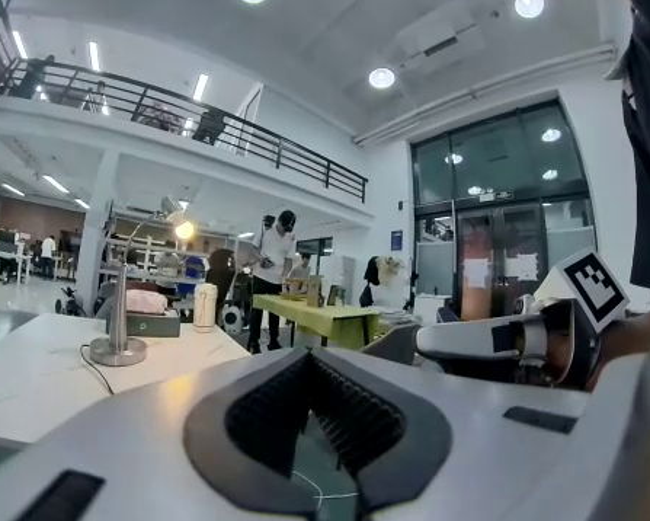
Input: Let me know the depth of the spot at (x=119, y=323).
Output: Roughly 40 cm
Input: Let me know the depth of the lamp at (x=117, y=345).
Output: Roughly 39 cm
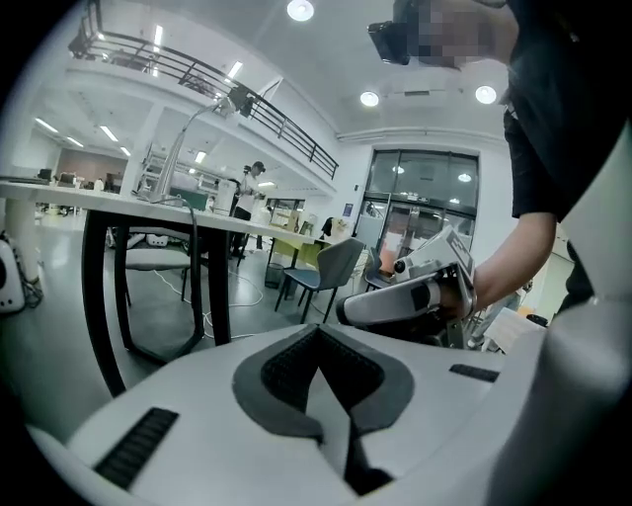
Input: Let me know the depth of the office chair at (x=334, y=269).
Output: Roughly 98 cm
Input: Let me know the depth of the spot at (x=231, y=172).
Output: Roughly 258 cm
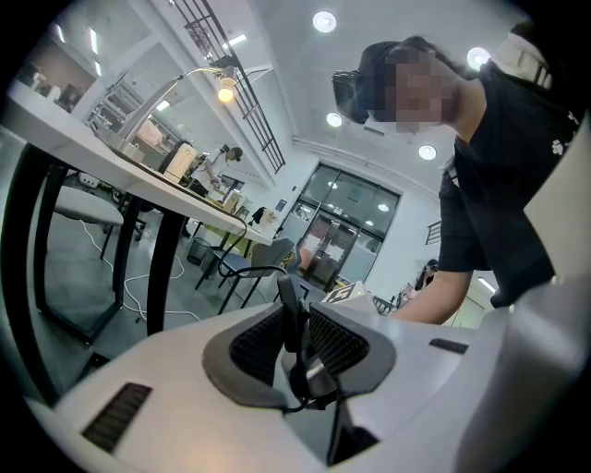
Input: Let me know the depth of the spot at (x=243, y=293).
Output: Roughly 150 cm
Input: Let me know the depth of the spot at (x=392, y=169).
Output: Roughly 405 cm
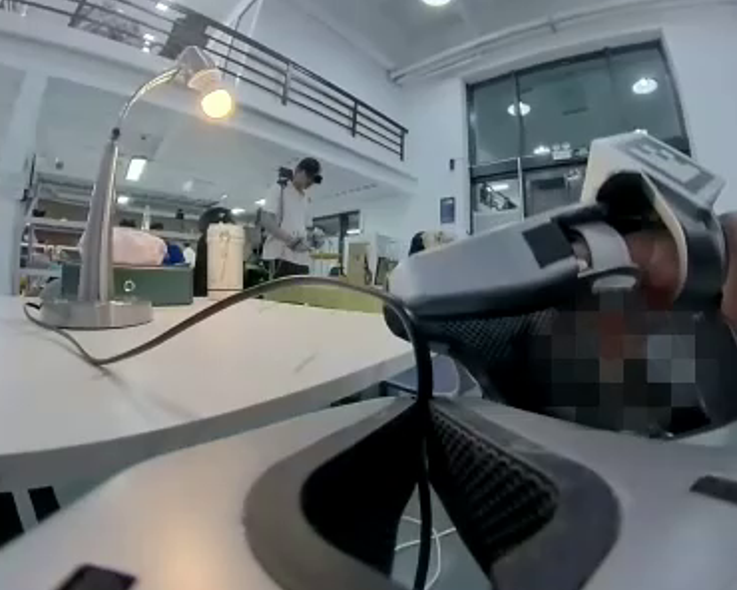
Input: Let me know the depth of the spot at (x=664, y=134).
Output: Roughly 252 cm
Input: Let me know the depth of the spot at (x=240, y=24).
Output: Roughly 323 cm
